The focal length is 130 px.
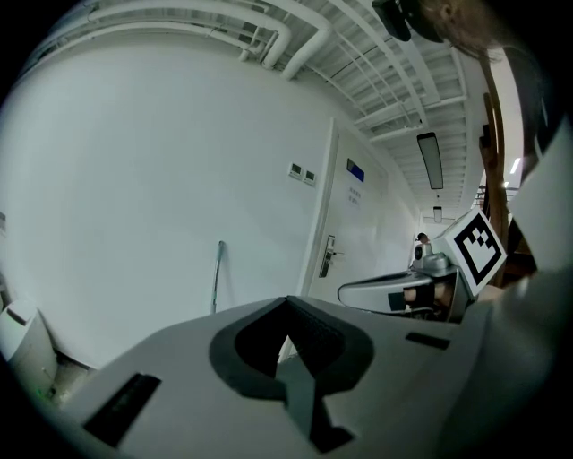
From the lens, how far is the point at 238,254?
0.70 metres

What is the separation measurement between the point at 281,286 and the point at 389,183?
6.794 feet

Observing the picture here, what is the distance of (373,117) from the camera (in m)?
1.02

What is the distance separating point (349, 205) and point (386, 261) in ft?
4.33

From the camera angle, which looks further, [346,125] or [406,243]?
[406,243]

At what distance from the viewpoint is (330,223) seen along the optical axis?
40.86 inches

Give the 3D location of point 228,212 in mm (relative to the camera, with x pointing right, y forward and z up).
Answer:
(-301, 658, 88)

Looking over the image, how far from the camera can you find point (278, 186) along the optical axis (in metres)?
0.79

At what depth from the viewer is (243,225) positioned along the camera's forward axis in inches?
27.75

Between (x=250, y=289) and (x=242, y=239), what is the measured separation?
0.986 feet

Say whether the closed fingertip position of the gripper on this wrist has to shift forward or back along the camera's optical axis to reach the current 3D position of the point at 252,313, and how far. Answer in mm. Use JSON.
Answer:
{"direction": "back", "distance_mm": 32}

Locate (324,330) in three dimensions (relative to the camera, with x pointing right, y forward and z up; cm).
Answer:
(2.1, 6.6, -5.9)

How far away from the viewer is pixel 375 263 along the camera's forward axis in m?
1.54

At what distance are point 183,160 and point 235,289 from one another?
2.376ft

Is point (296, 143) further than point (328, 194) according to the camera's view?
No

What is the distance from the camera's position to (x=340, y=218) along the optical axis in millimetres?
1097

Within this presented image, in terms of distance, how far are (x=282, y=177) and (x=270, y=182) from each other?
89 mm

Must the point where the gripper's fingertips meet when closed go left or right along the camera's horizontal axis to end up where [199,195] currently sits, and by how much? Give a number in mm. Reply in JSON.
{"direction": "left", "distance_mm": 434}

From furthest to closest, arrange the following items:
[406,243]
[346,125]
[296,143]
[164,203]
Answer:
[406,243] > [346,125] > [296,143] > [164,203]

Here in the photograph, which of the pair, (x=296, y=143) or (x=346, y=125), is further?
(x=346, y=125)

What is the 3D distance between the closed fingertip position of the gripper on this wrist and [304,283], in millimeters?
911

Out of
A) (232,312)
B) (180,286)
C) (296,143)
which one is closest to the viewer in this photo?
(232,312)

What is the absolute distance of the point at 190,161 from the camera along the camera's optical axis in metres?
0.53

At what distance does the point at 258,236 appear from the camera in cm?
75.0

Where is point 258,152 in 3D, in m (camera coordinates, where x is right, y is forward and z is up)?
(-0.167, 0.708, 0.439)

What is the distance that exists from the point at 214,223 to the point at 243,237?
16.9cm

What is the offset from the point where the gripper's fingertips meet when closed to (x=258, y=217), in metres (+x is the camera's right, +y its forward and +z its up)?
(-0.171, 0.632, 0.119)
